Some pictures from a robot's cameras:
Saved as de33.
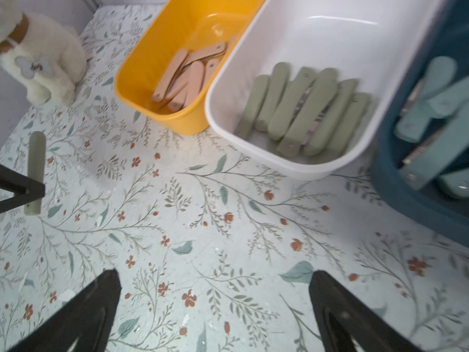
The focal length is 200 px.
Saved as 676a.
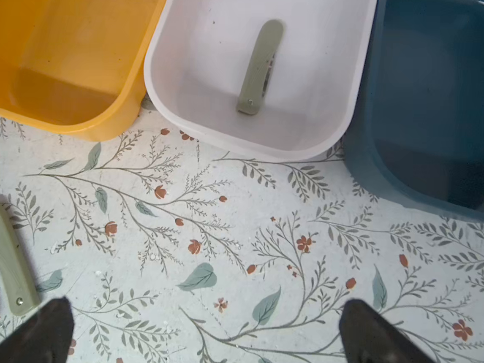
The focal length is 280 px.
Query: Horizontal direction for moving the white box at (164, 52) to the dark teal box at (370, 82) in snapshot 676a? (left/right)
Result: right
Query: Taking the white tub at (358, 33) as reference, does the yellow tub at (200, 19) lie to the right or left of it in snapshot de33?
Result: left
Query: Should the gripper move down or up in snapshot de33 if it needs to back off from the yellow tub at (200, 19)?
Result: down
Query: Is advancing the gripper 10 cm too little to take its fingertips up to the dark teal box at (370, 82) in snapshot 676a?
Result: yes
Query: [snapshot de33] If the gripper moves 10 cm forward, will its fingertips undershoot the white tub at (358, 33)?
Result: yes
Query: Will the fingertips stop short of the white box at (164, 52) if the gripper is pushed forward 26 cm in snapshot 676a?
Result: no
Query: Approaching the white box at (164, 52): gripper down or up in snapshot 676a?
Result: up
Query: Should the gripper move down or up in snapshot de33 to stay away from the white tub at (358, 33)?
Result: down
